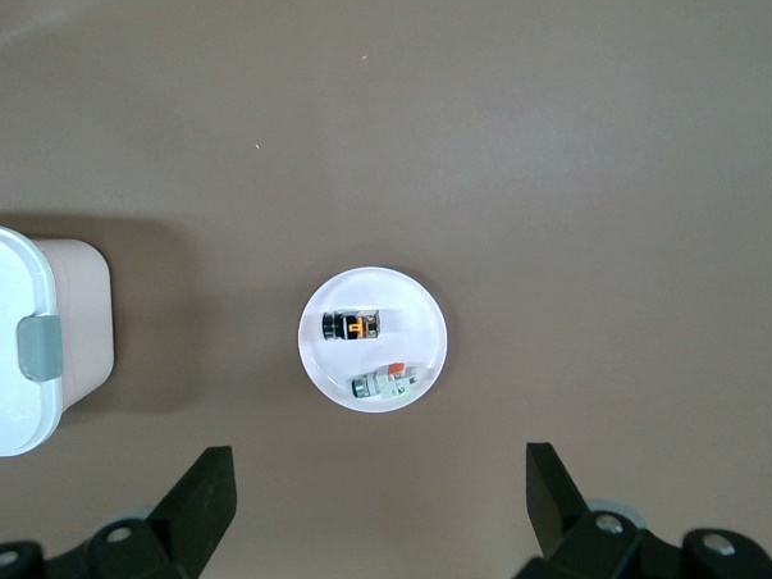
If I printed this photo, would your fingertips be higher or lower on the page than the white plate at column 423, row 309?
lower
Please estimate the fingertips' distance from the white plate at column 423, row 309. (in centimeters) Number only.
45.0
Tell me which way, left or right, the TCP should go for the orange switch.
left
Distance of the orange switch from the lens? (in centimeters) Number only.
58.3
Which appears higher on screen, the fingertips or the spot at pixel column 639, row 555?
the fingertips
